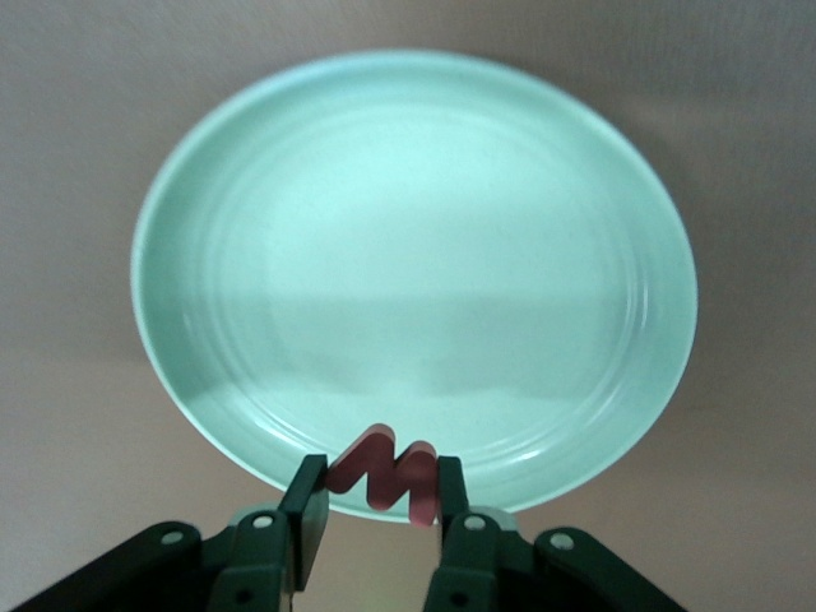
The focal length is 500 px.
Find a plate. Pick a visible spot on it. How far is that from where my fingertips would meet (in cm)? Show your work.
Where the fingertips would meet: pixel (380, 498), depth ~ 16.4 cm
Plate: pixel (409, 241), depth ~ 18.3 cm
Ahead = object depth - fingertip depth = 18.3 - 16.4 = 1.9 cm
Right of the fingertips ~ 1.0 cm
Down from the fingertips ~ -8.8 cm
Straight-line distance = sqrt(ahead**2 + right**2 + down**2) = sqrt(1.9**2 + 1.0**2 + (-8.8)**2) = 9.1 cm
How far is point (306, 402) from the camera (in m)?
0.227
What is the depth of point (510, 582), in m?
0.106
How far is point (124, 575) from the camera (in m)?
0.095
